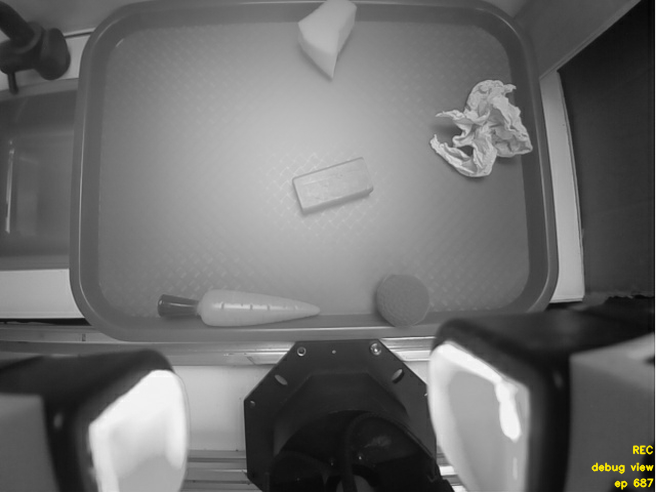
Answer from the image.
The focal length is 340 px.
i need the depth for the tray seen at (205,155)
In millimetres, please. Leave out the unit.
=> 285
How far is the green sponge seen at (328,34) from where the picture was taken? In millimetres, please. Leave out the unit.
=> 270
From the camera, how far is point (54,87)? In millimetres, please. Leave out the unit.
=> 287
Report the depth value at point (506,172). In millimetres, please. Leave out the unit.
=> 291
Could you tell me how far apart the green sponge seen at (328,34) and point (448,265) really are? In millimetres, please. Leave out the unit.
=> 217
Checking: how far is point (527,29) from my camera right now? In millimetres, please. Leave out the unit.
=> 285
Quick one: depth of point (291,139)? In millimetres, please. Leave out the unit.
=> 289
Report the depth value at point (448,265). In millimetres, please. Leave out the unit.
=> 286
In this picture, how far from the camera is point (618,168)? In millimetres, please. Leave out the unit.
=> 262
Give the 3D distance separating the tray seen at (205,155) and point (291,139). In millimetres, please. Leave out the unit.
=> 74
